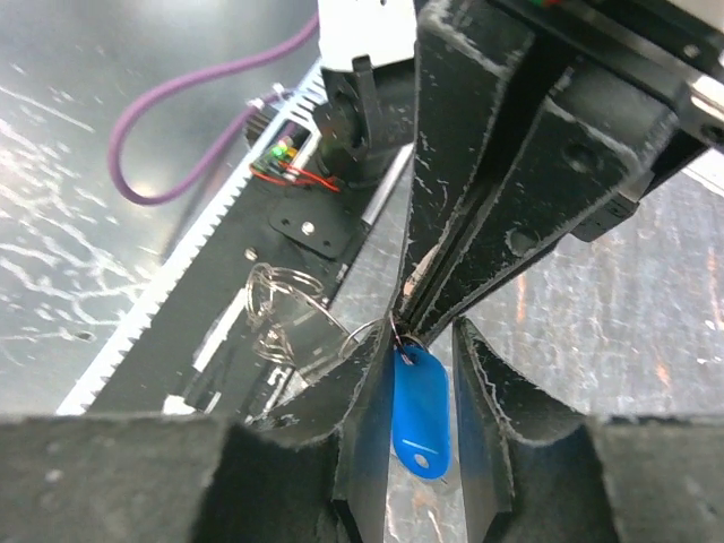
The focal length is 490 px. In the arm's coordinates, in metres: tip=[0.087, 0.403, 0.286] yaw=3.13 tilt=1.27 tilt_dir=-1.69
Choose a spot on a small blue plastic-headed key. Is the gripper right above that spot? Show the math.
Small blue plastic-headed key: pixel (420, 396)
Spot straight below the gripper: (424, 328)
Gap right in the image ≈ 0.002 m
Gap up in the image ≈ -0.019 m
Image right, in the arm's axes = (cos(yaw), sin(yaw)) = (cos(3.13), sin(3.13)) = (-1.000, 0.012)
Image up, in the arm's axes = (-sin(yaw), cos(yaw)) = (-0.012, -1.000)
Move = gap right * image right + gap up * image up = 0.002 * (-1.000, 0.012) + (-0.019) * (-0.012, -1.000) = (-0.002, 0.019) m
Goal = tip + move = (0.087, 0.403) + (-0.002, 0.019) = (0.085, 0.422) m
Length of the move = sqrt((-0.002)^2 + 0.019^2) = 0.019 m
Lined up (within 0.02 m)? 0.019 < 0.02, so yes
